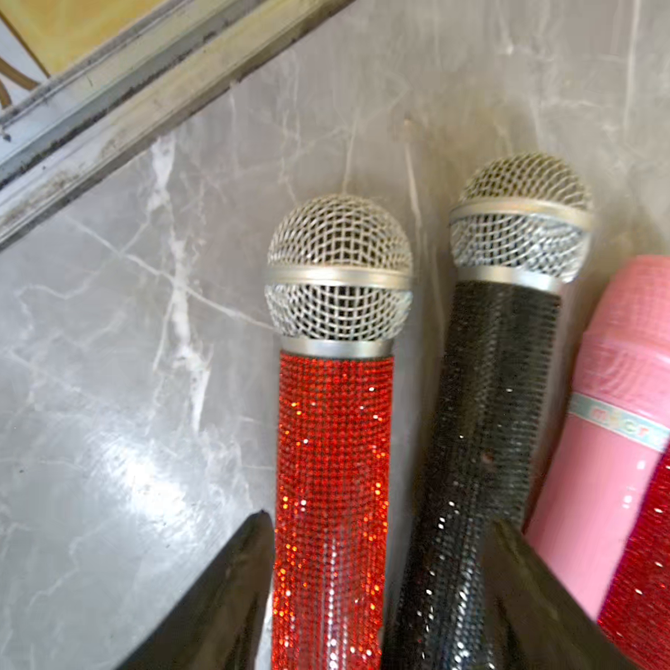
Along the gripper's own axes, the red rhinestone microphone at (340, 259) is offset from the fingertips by 0.9 centimeters to the left, 5.6 centimeters up and 4.1 centimeters forward.
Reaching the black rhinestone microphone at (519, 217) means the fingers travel 4.8 centimeters to the right, 6.2 centimeters up and 6.2 centimeters forward.
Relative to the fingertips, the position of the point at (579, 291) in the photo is higher.
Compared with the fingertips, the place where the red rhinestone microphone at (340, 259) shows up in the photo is higher.
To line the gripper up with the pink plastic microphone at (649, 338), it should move 10.7 centimeters to the right and 1.9 centimeters up.
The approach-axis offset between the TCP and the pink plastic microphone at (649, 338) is 6.4 centimeters.
